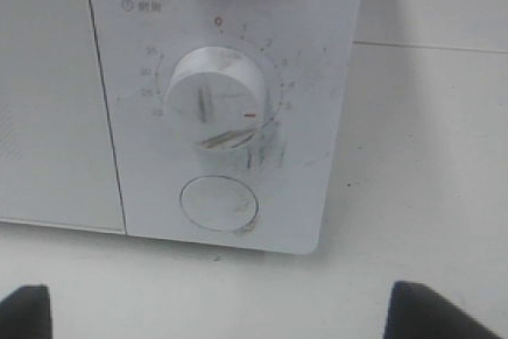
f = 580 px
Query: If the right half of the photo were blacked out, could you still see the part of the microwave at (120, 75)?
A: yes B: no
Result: A
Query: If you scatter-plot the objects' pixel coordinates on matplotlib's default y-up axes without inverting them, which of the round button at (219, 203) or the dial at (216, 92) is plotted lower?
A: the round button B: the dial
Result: B
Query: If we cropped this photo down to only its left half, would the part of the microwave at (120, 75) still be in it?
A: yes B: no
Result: A
